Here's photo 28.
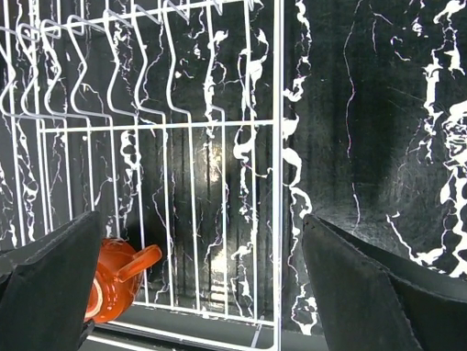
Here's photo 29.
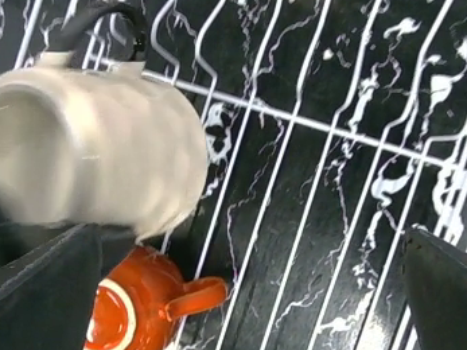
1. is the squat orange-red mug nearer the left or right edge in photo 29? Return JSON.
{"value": "left"}
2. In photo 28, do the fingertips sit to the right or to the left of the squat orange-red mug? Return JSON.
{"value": "right"}
